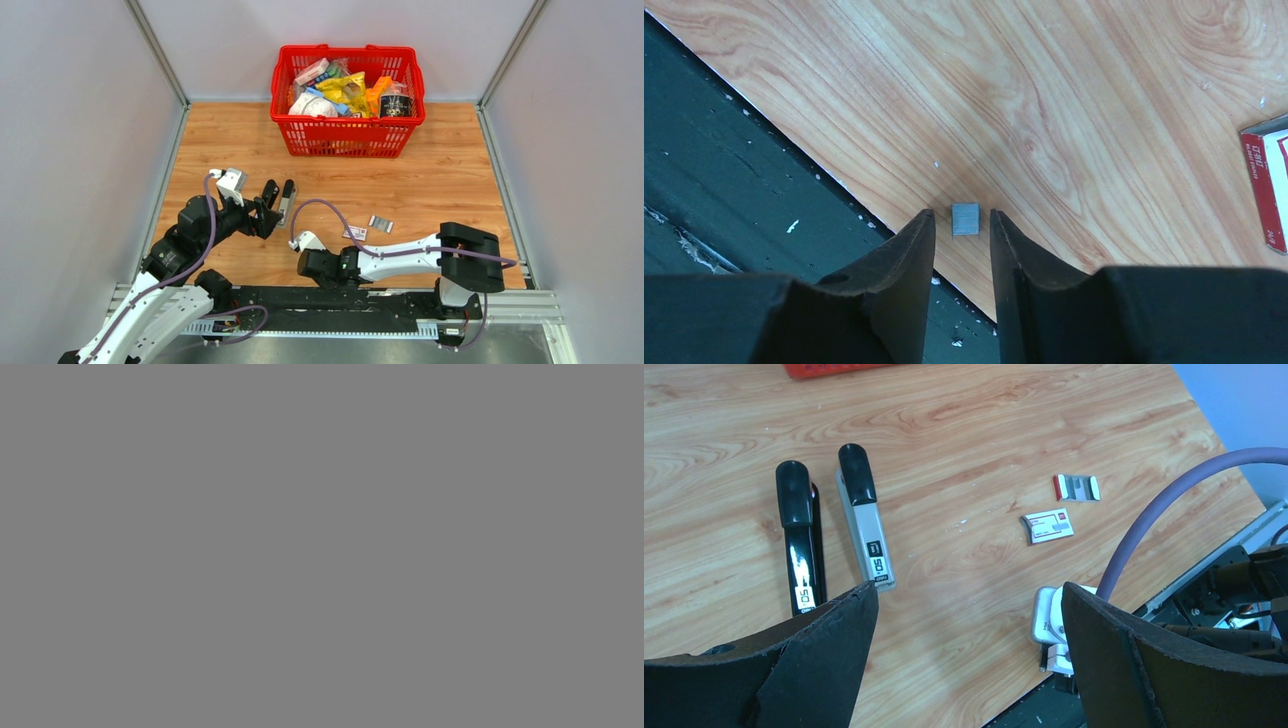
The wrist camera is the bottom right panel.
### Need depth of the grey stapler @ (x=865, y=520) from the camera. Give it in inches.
12.6

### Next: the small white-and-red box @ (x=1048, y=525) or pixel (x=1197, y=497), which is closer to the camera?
small white-and-red box @ (x=1048, y=525)

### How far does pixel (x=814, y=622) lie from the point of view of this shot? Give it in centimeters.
9.2

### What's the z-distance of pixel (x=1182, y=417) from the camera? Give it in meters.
0.622

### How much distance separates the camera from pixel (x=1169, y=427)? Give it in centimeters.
60.0

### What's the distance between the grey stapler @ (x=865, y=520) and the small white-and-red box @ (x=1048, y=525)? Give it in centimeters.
23.3

